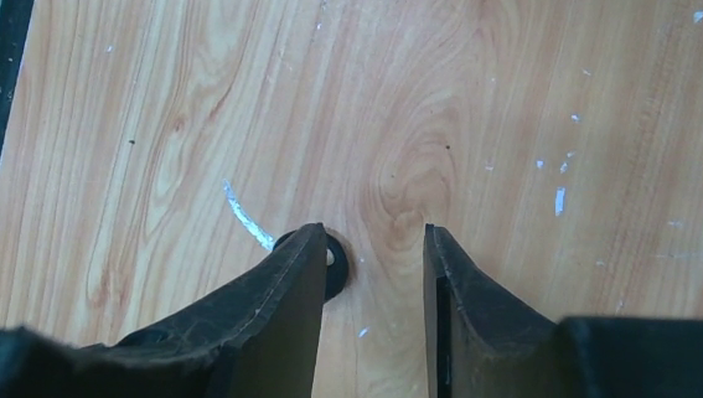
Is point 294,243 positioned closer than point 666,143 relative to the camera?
Yes

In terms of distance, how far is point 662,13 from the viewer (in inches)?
6.11

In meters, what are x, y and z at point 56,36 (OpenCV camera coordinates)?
(-0.115, -0.064, 0.213)

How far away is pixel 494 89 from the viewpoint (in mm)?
170

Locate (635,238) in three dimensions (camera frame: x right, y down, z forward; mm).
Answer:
(89, 12, 161)

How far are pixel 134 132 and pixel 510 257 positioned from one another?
145mm

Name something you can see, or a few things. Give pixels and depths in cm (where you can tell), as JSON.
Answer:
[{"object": "table", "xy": [613, 32], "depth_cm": 15.9}, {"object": "black earbud", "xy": [335, 259]}]

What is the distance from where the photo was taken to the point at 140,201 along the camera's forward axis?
20.6cm

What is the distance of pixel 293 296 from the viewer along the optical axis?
108mm

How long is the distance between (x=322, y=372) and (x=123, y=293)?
8.3cm

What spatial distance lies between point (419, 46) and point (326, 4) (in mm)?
36

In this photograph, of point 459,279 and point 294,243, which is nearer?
point 459,279

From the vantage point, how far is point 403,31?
17.7cm

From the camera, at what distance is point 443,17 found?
0.568ft

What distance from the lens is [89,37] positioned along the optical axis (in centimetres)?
20.9

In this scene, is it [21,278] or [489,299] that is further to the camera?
[21,278]

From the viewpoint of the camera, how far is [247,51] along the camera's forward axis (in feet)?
0.63

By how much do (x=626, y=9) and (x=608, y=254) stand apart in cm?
7.7
